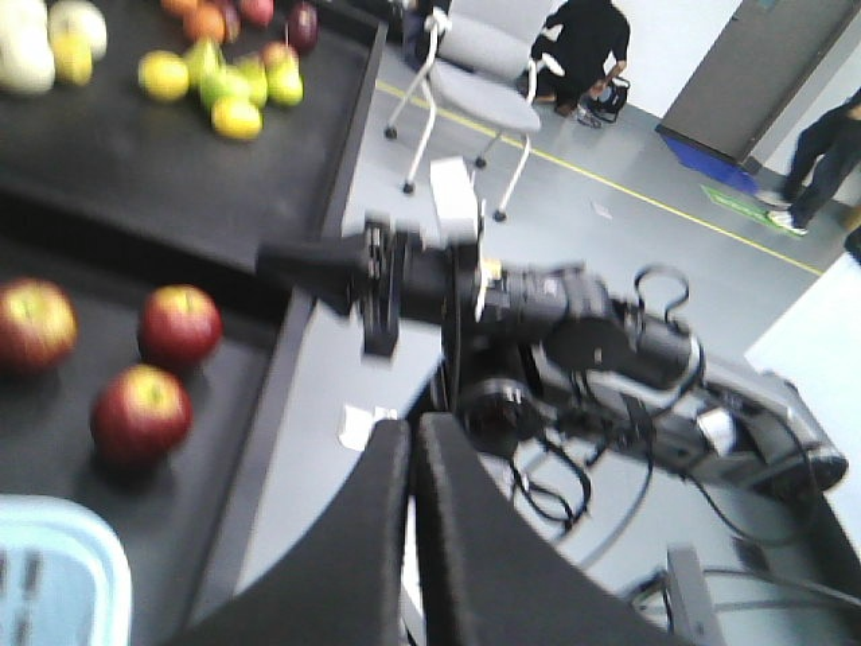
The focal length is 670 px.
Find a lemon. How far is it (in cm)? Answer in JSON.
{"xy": [163, 70], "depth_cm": 108.0}
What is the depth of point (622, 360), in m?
0.489
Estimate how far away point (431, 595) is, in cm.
9.2
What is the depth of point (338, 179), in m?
0.970
